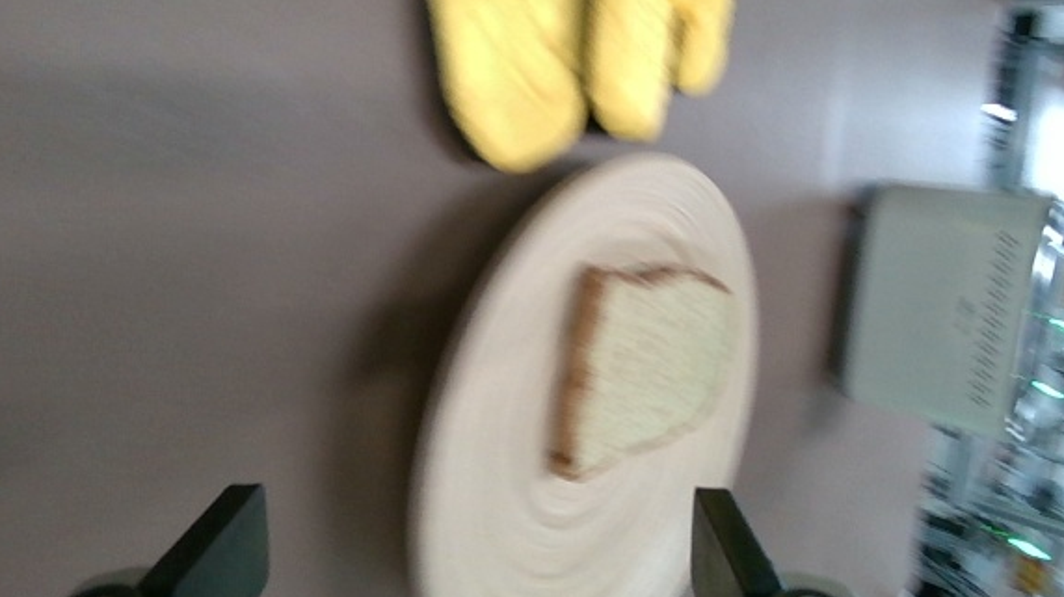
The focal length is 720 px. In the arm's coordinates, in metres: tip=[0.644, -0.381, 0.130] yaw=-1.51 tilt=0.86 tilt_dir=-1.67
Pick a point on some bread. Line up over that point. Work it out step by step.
Bread: at (653, 333)
Where the gripper would land: (202, 388)
Gap right in the image ≈ 0.253 m
Gap up in the image ≈ -0.038 m (as if seen from straight overhead; perspective puts the point's pixel above the landing spot)
Image right, in the arm's axes = (cos(yaw), sin(yaw)) = (cos(-1.51), sin(-1.51)) = (0.061, -0.998)
Image up, in the arm's axes = (-sin(yaw), cos(yaw)) = (0.998, 0.061)
Move = gap right × image right + gap up × image up = 0.253 × (0.061, -0.998) + (-0.038) × (0.998, 0.061) = (-0.022, -0.255) m
New position = tip + move = (0.644, -0.381) + (-0.022, -0.255) = (0.622, -0.636) m
Distance to move = √((-0.022)² + (-0.255)²) = 0.256 m
Already lined up (within 0.02 m)? 0.256 ≥ 0.02, so no
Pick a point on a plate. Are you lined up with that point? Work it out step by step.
Plate: at (545, 575)
Where the gripper would land: (202, 388)
Gap right in the image ≈ 0.167 m
Gap up in the image ≈ -0.159 m
Image right, in the arm's axes = (cos(yaw), sin(yaw)) = (cos(-1.51), sin(-1.51)) = (0.061, -0.998)
Image up, in the arm's axes = (-sin(yaw), cos(yaw)) = (0.998, 0.061)
Move = gap right × image right + gap up × image up = 0.167 × (0.061, -0.998) + (-0.159) × (0.998, 0.061) = (-0.148, -0.176) m
New position = tip + move = (0.644, -0.381) + (-0.148, -0.176) = (0.496, -0.557) m
Distance to move = √((-0.148)² + (-0.176)²) = 0.230 m
Lined up (within 0.02 m)? 0.230 ≥ 0.02, so no
